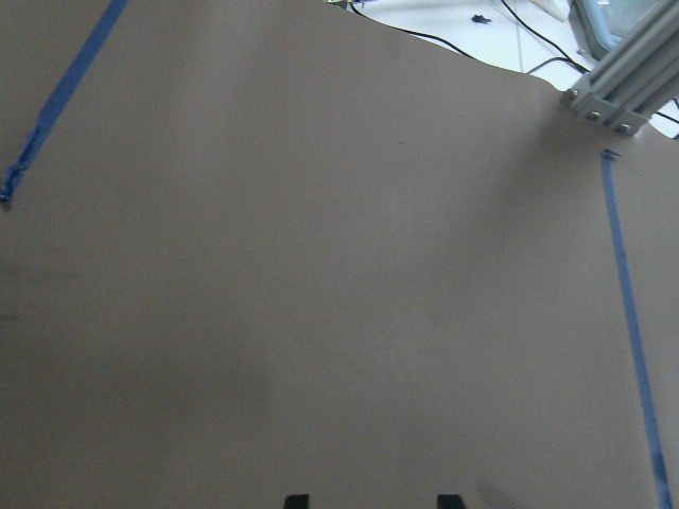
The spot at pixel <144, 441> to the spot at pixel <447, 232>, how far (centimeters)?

Roughly 21.8cm in a straight line.

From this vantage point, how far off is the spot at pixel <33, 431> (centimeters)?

Its depth is about 20.7cm.

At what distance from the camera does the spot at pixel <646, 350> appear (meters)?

That's 0.340m.

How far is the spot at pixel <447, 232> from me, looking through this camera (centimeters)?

33.1cm.

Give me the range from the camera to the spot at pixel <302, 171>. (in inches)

About 12.5in from the camera.

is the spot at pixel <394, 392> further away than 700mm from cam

Nope.

